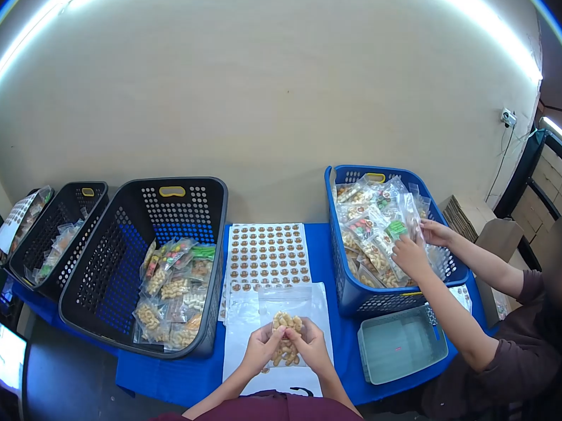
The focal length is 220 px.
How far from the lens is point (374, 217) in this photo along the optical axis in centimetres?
72.6

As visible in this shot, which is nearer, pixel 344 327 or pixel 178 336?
pixel 178 336

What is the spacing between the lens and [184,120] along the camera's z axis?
2.467 feet

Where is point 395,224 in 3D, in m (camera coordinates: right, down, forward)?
(0.431, 0.050, 0.735)

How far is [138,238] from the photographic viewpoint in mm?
743

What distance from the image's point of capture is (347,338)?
62.2 centimetres

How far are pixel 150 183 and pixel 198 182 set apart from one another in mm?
189

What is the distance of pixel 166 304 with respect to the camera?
64.5 cm

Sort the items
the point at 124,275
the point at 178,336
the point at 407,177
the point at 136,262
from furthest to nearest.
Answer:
the point at 407,177
the point at 136,262
the point at 124,275
the point at 178,336

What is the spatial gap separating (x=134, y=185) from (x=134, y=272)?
0.337 m

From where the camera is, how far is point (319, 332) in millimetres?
351

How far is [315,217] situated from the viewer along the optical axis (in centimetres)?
102.0

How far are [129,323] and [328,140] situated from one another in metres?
1.023

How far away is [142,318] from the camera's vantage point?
581 millimetres

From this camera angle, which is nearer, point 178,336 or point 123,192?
point 178,336

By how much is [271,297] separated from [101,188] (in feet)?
2.797

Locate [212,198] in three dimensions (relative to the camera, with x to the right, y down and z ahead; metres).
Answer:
(-0.236, -0.041, 0.729)

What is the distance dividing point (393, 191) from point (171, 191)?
0.842 m

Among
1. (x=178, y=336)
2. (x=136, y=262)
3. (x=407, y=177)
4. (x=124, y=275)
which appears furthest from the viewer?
(x=407, y=177)

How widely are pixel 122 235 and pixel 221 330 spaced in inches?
19.43

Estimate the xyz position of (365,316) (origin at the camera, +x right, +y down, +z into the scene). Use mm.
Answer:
(285, 356, 629)

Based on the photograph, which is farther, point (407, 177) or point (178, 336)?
point (407, 177)

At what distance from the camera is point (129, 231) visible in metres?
0.683
